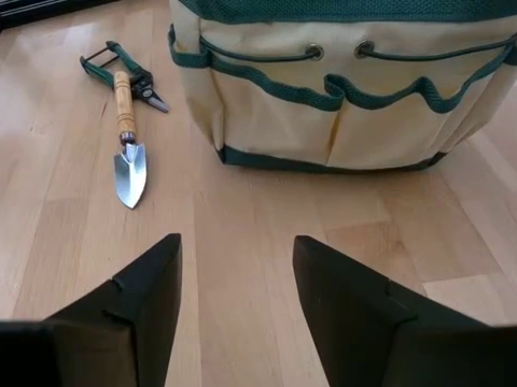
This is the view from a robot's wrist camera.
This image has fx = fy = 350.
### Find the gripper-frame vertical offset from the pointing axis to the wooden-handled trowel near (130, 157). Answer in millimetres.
Down by 26 millimetres

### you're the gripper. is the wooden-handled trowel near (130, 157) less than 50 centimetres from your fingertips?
Yes

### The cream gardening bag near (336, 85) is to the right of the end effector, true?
Yes

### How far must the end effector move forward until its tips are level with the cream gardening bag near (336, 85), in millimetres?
99 millimetres

